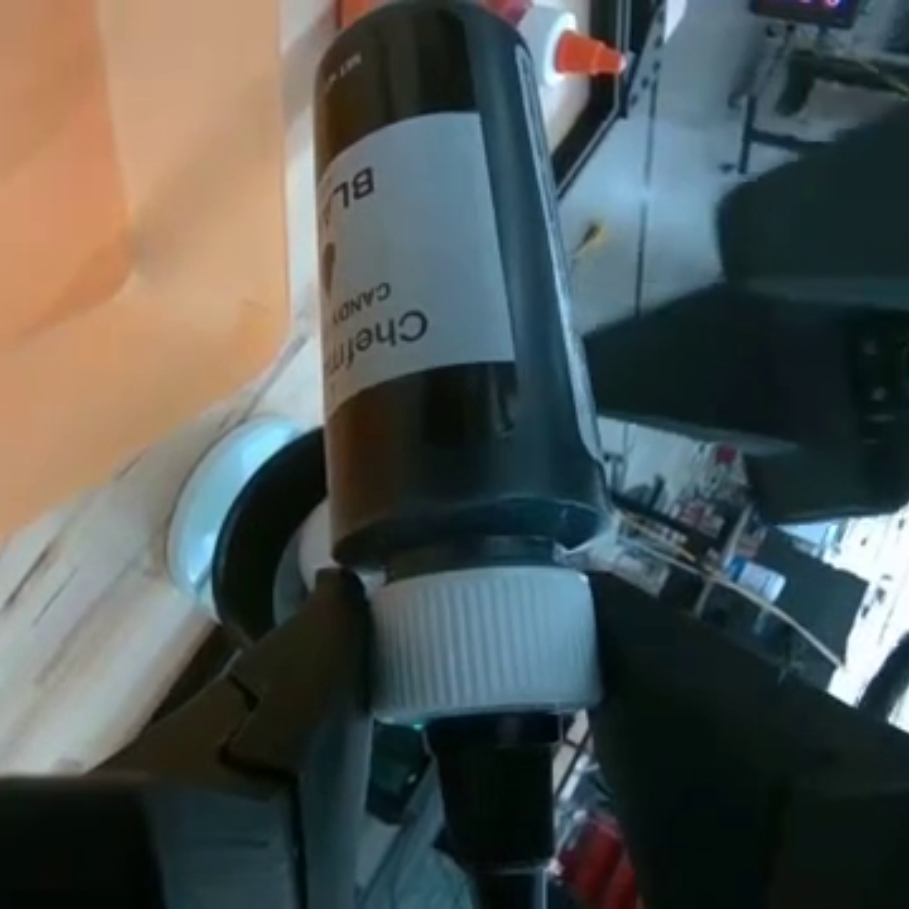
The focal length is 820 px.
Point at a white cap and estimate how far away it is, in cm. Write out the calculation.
Location: (481, 629)
Opposite edges: (477, 570), (487, 711)
Size in the image = √((487 − 477)² + (711 − 570)²) = 141 px
True size ≈ 1.5 cm
Distance = focal length × true size ÷ size in the image = 820 × 1.5 ÷ 141 = 8.7 cm
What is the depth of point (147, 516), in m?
0.375
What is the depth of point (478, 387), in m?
0.097
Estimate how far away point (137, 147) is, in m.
0.279
